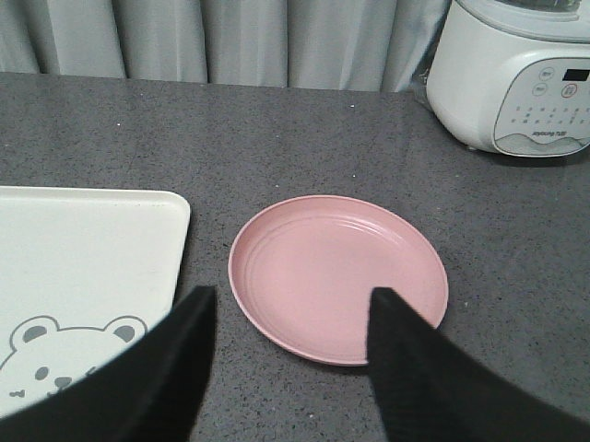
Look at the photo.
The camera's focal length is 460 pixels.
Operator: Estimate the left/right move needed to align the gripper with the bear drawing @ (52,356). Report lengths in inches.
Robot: That's 7.1 in left.
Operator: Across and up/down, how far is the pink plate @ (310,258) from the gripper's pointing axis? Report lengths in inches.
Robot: It's 0.8 in right and 5.4 in down.
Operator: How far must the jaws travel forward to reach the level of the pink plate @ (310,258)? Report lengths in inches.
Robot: About 11.7 in.
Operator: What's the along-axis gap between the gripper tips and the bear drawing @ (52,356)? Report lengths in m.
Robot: Roughly 0.186 m ahead of the tips.
